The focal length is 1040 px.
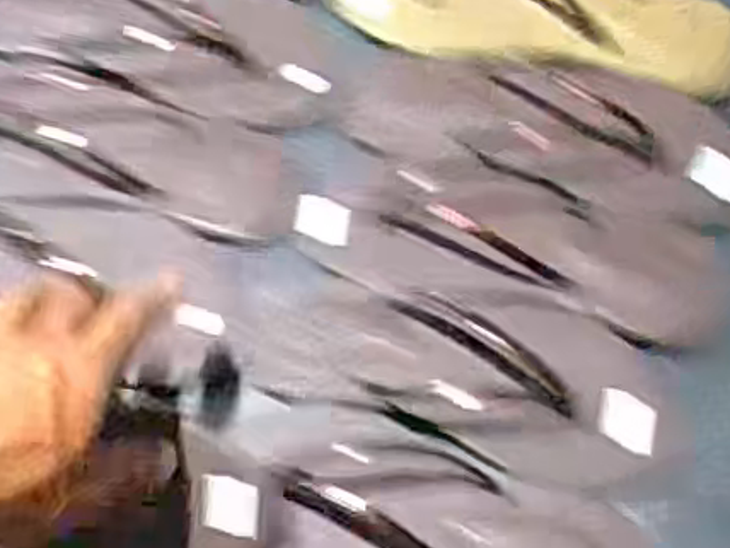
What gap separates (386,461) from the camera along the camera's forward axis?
523mm

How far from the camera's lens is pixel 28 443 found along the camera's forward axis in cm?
37.2

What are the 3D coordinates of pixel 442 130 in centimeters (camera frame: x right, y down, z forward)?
(4.5, -8.4, 60.8)

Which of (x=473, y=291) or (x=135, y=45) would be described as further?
(x=135, y=45)

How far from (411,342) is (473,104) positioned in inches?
6.11

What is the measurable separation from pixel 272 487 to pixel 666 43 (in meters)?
0.33

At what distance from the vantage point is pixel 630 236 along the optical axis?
1.862ft

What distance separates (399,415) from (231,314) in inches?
4.34

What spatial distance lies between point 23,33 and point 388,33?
23.6cm

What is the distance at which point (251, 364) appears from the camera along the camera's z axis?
555mm

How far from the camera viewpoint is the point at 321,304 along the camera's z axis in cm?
56.5

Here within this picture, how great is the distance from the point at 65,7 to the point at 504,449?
401 mm

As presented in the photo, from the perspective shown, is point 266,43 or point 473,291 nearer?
point 473,291

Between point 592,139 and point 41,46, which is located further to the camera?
point 41,46

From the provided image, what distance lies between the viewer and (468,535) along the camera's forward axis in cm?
49.9

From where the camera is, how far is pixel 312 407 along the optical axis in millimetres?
540

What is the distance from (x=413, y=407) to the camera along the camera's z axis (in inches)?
20.86

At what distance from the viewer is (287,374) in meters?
0.55

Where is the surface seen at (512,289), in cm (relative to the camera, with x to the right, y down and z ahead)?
(7.6, 0.8, 54.0)

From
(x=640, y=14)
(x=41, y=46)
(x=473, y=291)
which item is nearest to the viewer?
(x=473, y=291)

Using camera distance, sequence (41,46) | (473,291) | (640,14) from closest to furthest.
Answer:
(473,291), (640,14), (41,46)

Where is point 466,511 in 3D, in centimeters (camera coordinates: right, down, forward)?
(4.9, 11.4, 50.3)

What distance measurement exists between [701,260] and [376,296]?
17.6cm
